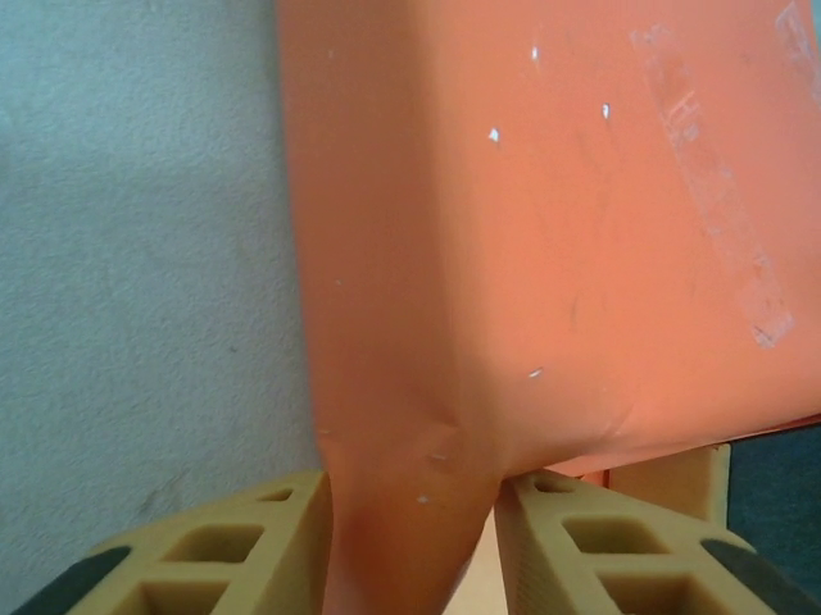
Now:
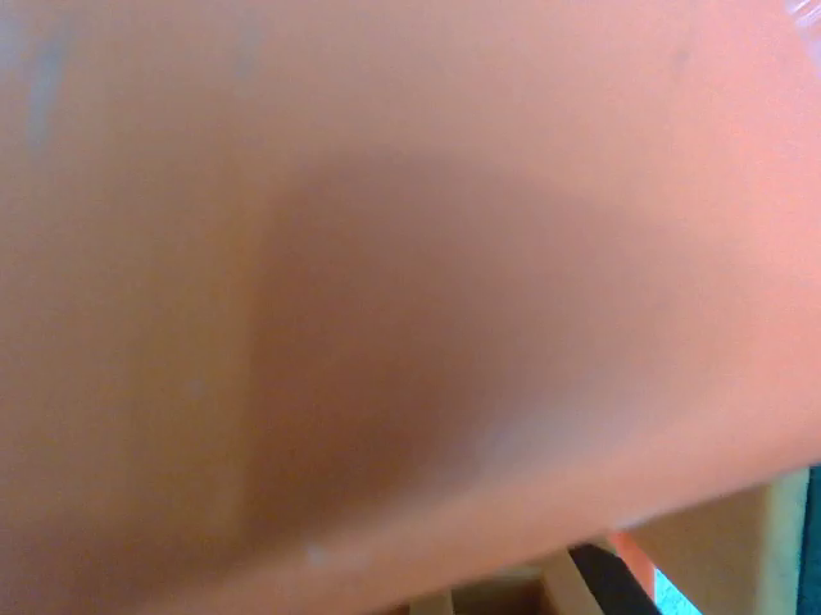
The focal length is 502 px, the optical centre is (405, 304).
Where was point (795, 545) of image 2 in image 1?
[723, 501]
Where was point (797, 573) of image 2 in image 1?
[723, 517]
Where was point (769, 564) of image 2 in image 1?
[709, 513]
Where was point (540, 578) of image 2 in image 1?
on the gripper
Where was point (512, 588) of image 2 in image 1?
on the gripper
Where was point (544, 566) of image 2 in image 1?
on the gripper
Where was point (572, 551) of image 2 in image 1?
on the gripper
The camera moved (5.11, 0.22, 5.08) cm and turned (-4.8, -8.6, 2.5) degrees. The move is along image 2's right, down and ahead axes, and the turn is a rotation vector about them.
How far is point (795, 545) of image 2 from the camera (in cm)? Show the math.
Match in image 1: (723, 501)
Lens distortion: small
With the camera's turn undone = (723, 501) rotated by (4.8, 8.6, -2.5) degrees = (837, 457)
Parallax in y = 457 - 545 = -88 px
Pixels from centre = 457 - 304 = 153 px
Depth = (focal length * move down - pixels from centre * move ahead) / parallax = (502 * 0.22 - 153 * 5.08) / (-88) = (110.44 - 777.24) / (-88) = -666.8 / (-88) = 7.6 cm
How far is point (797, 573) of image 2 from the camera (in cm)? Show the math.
Match in image 1: (723, 517)
Lens distortion: small
With the camera's turn undone = (723, 517) rotated by (4.8, 8.6, -2.5) degrees = (837, 474)
Parallax in y = 474 - 573 = -99 px
Pixels from centre = 474 - 304 = 170 px
Depth = (focal length * move down - pixels from centre * move ahead) / parallax = (502 * 0.22 - 170 * 5.08) / (-99) = (110.44 - 863.6) / (-99) = -753.16 / (-99) = 7.6 cm
